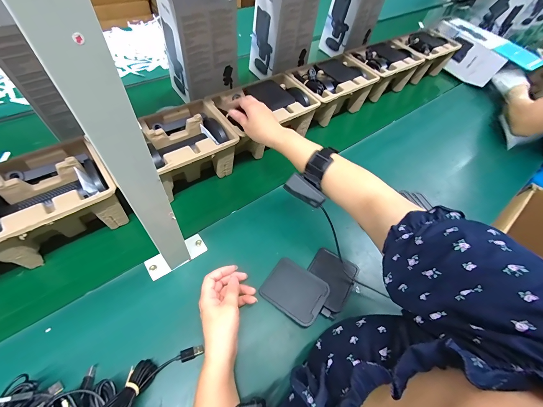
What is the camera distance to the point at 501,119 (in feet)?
2.57

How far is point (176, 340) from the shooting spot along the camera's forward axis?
0.38m

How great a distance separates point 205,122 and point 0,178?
1.094 feet

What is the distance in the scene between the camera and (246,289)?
15.58 inches

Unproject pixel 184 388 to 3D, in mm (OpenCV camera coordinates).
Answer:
(-120, 257, 348)

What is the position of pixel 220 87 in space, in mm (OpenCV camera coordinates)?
(-140, -318, 686)

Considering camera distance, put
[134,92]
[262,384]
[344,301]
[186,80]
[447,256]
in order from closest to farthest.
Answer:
1. [447,256]
2. [262,384]
3. [344,301]
4. [186,80]
5. [134,92]

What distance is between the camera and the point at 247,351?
1.246 ft

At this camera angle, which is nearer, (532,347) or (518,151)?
(532,347)

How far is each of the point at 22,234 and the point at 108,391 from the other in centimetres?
23.5

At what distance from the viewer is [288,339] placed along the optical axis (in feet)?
1.26

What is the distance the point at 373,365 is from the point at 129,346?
13.49 inches

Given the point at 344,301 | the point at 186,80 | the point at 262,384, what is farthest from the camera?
the point at 186,80

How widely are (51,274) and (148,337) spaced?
0.23 metres

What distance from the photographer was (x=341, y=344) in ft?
0.87

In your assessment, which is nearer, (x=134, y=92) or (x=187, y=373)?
(x=187, y=373)

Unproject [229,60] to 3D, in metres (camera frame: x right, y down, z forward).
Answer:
(-0.109, -0.369, 0.647)

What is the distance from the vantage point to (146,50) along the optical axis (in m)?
0.80

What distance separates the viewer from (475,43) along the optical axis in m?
0.89

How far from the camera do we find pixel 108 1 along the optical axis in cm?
134.6

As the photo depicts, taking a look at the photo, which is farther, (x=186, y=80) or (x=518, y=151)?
(x=518, y=151)

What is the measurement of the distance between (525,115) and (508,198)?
0.27 metres

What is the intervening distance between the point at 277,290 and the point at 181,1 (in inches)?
30.69
